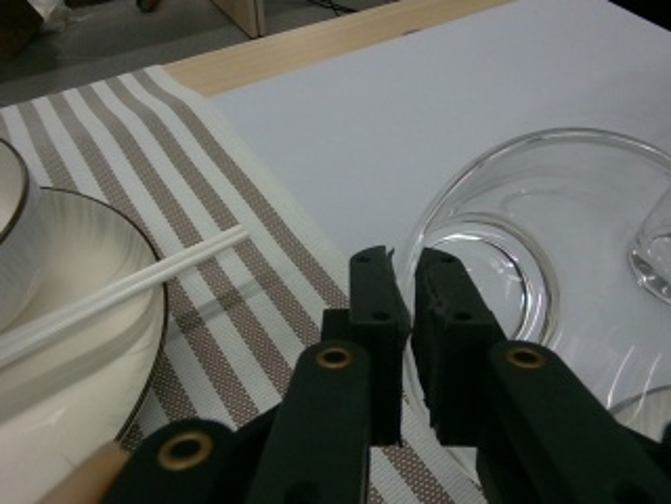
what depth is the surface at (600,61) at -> About 15.9 inches
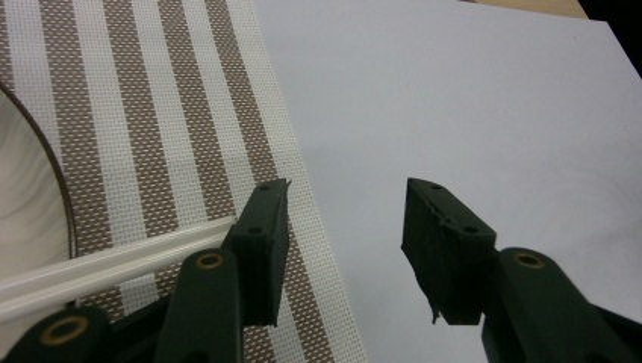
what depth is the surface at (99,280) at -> About 3.3 inches
